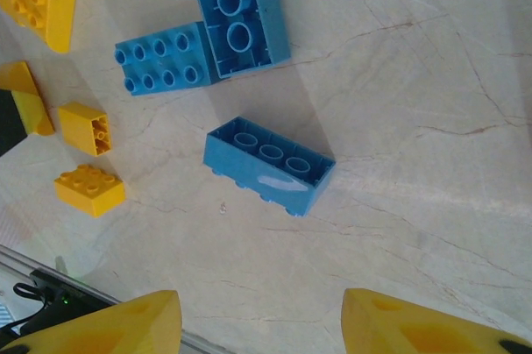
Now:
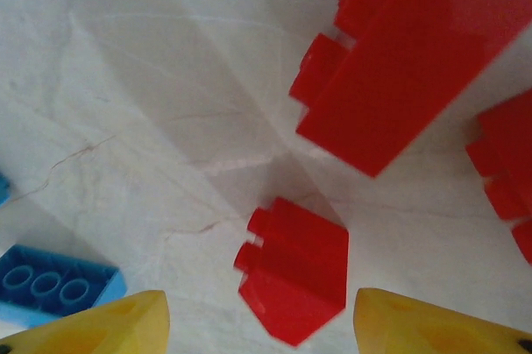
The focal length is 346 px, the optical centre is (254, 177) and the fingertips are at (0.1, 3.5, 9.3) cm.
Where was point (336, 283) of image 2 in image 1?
out of view
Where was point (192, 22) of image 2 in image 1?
out of view
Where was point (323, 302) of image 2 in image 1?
out of view
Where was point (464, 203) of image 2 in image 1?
out of view
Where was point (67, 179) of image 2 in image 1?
[355, 53]
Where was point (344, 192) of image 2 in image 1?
out of view
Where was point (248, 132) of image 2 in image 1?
out of view
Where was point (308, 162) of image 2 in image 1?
out of view
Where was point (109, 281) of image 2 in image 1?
[327, 170]
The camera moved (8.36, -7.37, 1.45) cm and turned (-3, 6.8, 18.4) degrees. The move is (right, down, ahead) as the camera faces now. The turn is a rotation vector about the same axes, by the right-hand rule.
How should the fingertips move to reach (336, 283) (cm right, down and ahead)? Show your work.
In image 1: out of view, so can't triangulate
Estimated depth ≈ 10.3 cm
Right of the camera = (x − centre x) × depth / focal length = (336 − 254) × 10.3 / 346 = 2.4 cm
Down from the camera = (y − centre y) × depth / focal length = (283 − 177) × 10.3 / 346 = 3.2 cm
Offset = (right, down, depth) − fingertips = (2.4, 3.2, 10.3) − (0.1, 3.5, 9.3) = (2.3, -0.3, 1.0) cm
If I closed now, would that point be between the fingertips? maybe
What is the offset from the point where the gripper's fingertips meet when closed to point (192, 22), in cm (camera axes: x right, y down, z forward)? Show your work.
In image 1: out of view, so can't triangulate
Estimated depth ≈ 9.1 cm
Right of the camera = (x − centre x) × depth / focal length = (192 − 254) × 9.1 / 346 = -1.6 cm
Down from the camera = (y − centre y) × depth / focal length = (22 − 177) × 9.1 / 346 = -4.1 cm
Offset = (right, down, depth) − fingertips = (-1.6, -4.1, 9.1) − (0.1, 3.5, 9.3) = (-1.7, -7.6, -0.2) cm
If I closed now, would that point be between the fingertips? no
